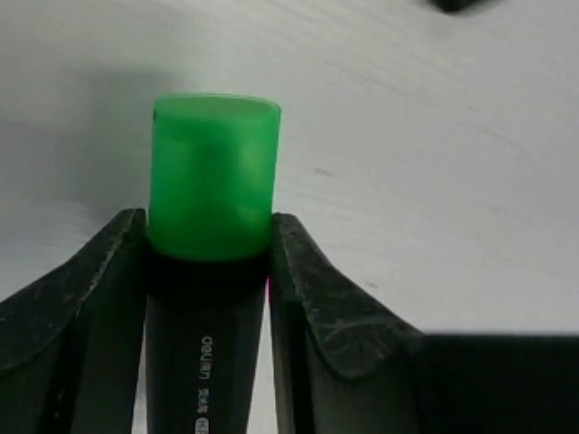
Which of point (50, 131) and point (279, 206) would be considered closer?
point (50, 131)

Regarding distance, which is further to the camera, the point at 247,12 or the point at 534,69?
the point at 534,69

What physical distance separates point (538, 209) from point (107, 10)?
0.170 m

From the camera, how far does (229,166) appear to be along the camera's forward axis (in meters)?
0.128

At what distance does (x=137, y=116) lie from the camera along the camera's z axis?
0.155m

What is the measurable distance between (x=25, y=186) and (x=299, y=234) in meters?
0.068

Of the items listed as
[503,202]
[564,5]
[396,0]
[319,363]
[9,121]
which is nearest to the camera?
[319,363]

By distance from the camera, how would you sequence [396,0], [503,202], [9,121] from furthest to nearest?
[503,202] → [396,0] → [9,121]

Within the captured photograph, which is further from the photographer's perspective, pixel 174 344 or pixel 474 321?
pixel 474 321

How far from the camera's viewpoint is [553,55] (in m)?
0.215

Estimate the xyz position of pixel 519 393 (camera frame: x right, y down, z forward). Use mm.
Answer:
(11, 8, 34)

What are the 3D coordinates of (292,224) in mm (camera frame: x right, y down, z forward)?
(0, 1, 136)

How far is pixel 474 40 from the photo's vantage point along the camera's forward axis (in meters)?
0.196

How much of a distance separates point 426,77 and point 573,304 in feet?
0.447

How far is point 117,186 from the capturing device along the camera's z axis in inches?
6.32

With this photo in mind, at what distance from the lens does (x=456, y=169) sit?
0.215 meters

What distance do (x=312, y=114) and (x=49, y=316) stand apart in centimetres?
10.9

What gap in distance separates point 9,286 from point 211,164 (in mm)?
68

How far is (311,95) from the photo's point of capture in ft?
0.580

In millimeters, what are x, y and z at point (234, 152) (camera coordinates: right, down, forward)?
(-11, -13, 127)

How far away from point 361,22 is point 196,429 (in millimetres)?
112

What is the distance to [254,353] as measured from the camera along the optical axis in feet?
0.518

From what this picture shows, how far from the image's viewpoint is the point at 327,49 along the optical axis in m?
0.173
